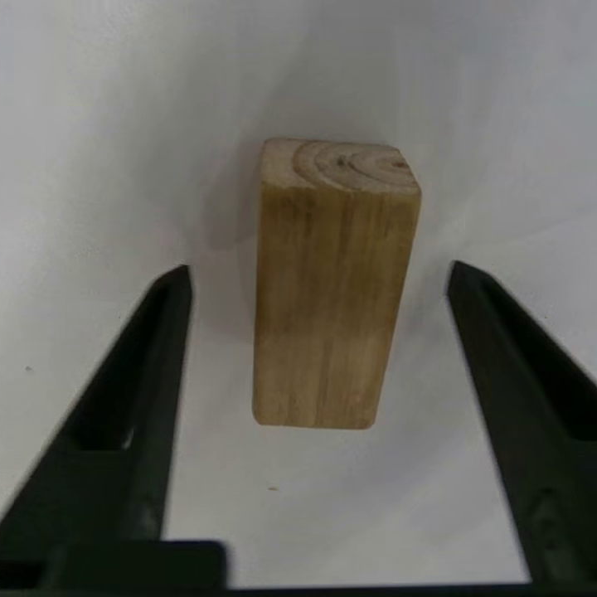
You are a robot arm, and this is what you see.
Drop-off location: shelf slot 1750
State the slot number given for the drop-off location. 1750
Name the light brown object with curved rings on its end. A wooden block
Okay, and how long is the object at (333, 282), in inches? 2.5 in or so.
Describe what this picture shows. A rectangular wooden block stands on a pale surface between the two dark fingers of a gripper.
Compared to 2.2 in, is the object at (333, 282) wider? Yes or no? no
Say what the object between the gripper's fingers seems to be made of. Wood
